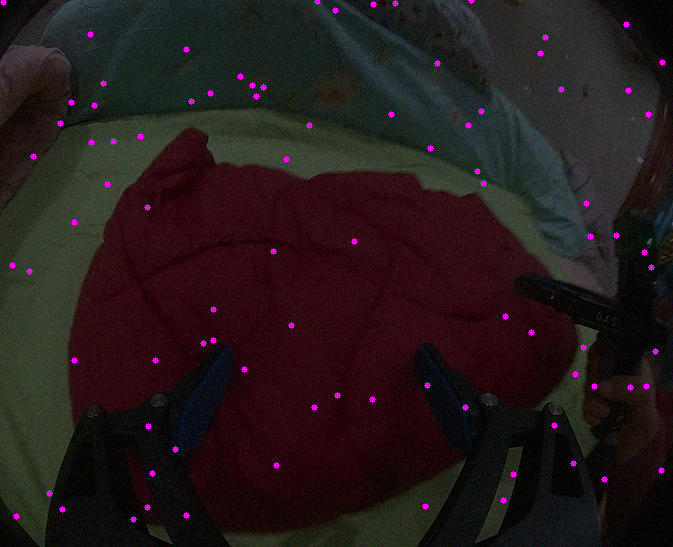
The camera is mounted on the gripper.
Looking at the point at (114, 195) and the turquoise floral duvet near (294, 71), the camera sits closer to the point at (114, 195).
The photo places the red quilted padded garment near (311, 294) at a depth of 14 centimetres.
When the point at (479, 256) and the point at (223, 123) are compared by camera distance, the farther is the point at (223, 123).
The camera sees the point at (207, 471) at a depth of 8 centimetres.
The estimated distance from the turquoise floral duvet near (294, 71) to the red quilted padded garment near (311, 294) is 45 centimetres.
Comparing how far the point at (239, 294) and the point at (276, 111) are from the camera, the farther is the point at (276, 111).
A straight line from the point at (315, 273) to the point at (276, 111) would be 43 centimetres long.
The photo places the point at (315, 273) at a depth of 16 centimetres.
